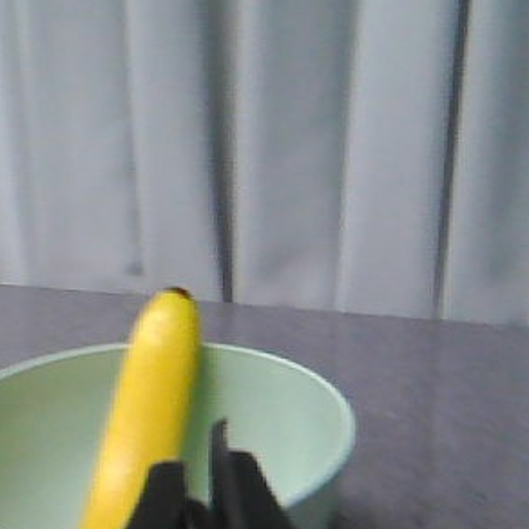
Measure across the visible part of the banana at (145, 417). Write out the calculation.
True span ≈ 3.9 cm
Endpoints: (110, 408), (186, 428)
Span in the image = sqrt((186 - 110)^2 + (428 - 408)^2) = 79 px
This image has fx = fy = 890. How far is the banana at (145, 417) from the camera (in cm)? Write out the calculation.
Depth = focal length * true span / span in the image = 890 * 3.9 / 79 = 43.9 cm
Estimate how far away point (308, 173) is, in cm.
79.7
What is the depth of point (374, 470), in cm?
54.8
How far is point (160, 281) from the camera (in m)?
0.874
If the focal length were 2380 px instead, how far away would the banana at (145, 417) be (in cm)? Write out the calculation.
Depth = focal length * true span / span in the image = 2380 * 3.9 / 79 = 117.5 cm
